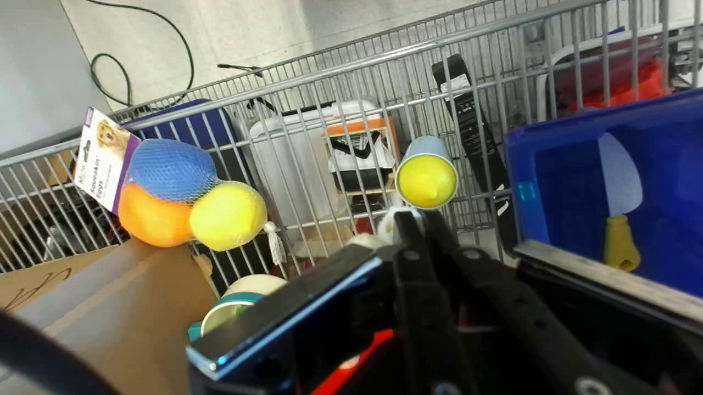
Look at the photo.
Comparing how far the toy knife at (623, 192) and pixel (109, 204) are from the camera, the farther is pixel (109, 204).
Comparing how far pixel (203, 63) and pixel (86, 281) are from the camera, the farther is pixel (203, 63).
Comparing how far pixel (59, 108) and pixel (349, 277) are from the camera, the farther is pixel (59, 108).
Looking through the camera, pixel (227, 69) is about 1122 mm away.
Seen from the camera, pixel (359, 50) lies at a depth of 1001 mm.
